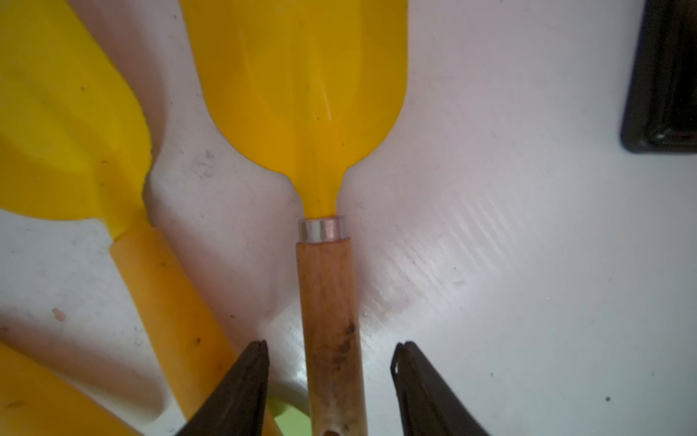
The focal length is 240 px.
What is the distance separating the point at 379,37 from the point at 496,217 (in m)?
0.08

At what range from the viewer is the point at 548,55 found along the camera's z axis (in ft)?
0.30

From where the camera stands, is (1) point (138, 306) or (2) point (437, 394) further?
(1) point (138, 306)

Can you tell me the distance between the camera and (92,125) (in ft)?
0.29

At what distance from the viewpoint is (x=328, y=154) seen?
8.6 cm

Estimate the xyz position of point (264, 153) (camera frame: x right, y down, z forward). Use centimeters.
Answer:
(-2.6, -2.1, 8.6)

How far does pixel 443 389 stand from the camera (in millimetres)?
69

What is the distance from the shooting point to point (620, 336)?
115mm

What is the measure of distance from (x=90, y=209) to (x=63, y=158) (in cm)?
1.9

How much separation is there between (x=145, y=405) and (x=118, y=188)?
0.10 metres

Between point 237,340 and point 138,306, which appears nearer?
point 138,306

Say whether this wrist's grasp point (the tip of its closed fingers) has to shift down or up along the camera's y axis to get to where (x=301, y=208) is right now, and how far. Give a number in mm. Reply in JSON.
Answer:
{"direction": "up", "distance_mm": 54}

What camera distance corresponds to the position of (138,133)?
3.50 inches

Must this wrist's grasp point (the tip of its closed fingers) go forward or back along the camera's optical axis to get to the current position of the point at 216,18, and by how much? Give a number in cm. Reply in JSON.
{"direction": "back", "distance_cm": 2.0}

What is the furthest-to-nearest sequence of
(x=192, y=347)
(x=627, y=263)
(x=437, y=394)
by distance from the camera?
(x=627, y=263) → (x=192, y=347) → (x=437, y=394)

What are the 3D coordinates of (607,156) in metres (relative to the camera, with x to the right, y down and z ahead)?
(0.110, -0.023, 0.099)

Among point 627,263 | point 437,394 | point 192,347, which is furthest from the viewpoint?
point 627,263

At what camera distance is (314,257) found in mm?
84

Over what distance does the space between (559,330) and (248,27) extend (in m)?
0.17

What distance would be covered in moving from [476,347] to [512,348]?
17 millimetres

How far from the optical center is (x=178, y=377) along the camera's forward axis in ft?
0.28

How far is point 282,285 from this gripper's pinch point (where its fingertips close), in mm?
36

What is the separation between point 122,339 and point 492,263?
0.552 ft

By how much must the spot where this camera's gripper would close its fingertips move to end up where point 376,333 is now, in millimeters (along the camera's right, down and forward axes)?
(18, 0, 18)

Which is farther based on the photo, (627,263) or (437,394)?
(627,263)

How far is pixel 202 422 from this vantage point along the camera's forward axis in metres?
0.06

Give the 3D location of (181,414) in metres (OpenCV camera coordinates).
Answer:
(-0.076, 0.090, 0.119)
